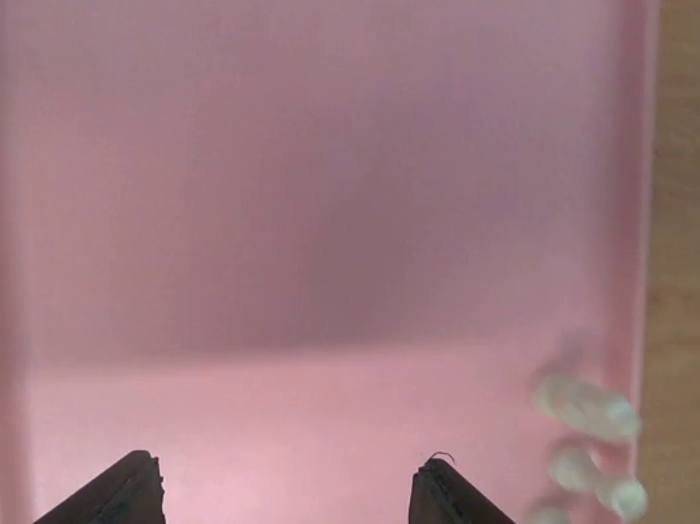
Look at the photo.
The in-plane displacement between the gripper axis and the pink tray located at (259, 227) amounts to 12 millimeters left and 22 millimeters up.
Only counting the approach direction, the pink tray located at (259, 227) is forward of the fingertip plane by 91 millimeters.
